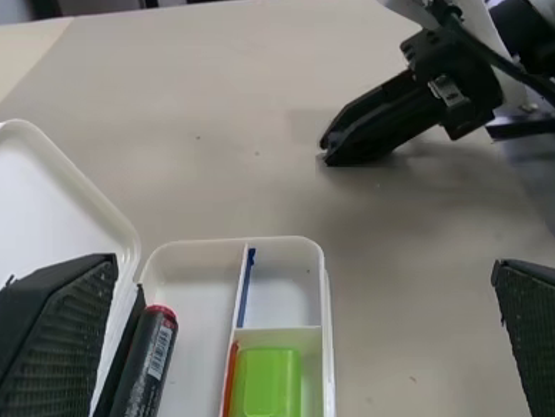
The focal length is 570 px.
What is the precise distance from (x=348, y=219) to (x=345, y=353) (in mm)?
98

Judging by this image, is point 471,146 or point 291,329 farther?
point 471,146

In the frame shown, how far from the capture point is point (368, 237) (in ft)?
1.00

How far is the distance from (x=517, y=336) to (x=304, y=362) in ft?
0.48

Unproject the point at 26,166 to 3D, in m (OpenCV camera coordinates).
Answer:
(-0.110, -0.018, 0.245)

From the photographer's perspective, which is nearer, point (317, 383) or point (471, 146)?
point (317, 383)

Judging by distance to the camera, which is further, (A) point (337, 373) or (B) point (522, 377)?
(A) point (337, 373)

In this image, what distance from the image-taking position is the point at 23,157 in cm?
24.5

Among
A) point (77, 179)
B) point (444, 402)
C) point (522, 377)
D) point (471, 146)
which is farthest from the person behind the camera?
point (471, 146)

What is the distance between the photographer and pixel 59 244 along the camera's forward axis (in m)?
0.24

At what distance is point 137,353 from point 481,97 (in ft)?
0.72

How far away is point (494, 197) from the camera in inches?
12.82

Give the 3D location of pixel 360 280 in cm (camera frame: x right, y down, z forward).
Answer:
(4.0, 3.6, 27.6)

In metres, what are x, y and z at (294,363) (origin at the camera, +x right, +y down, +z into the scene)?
(0.007, 0.063, 0.228)

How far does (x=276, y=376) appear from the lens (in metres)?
0.22

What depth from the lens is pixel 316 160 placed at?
14.81 inches

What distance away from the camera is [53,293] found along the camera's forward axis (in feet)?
0.25

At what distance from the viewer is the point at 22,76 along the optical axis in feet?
1.90

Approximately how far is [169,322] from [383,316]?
96 mm

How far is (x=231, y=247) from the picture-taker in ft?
0.95

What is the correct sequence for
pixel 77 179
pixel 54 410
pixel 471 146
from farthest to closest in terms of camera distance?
1. pixel 471 146
2. pixel 77 179
3. pixel 54 410

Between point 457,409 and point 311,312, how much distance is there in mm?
76

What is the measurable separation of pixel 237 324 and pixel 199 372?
0.03 meters
